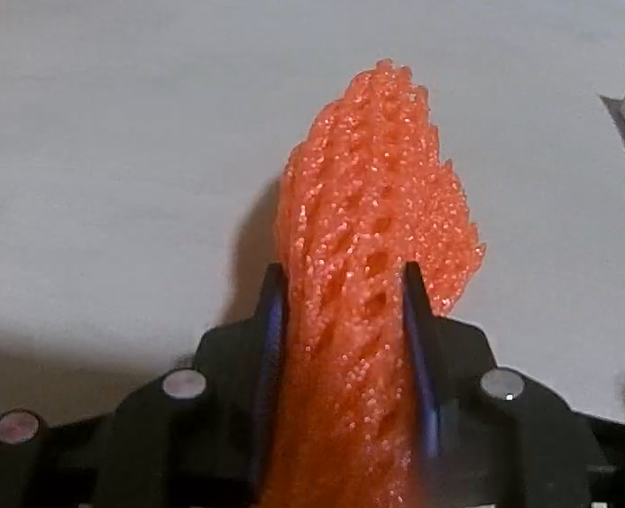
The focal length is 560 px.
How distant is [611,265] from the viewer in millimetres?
177

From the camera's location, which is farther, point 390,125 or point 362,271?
point 390,125

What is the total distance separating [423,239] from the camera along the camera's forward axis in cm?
12.2

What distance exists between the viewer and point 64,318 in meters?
0.151

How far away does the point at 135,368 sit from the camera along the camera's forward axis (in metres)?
0.146

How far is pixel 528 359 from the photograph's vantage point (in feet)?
0.514

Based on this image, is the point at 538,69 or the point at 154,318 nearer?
the point at 154,318

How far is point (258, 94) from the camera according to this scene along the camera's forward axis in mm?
205

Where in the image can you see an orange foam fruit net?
(374, 224)

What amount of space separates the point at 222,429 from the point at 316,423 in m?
0.017

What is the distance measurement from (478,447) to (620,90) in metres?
0.223

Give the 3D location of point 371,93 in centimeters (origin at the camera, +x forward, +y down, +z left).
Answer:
(13.8, -4.1, -1.5)

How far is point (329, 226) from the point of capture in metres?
0.115

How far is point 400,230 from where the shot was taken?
0.117 meters

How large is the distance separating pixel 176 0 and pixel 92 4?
4.1 cm

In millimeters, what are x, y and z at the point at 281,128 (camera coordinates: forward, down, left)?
(196, -45, 11)

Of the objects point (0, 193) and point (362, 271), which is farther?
point (0, 193)

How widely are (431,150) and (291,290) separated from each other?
0.054 meters
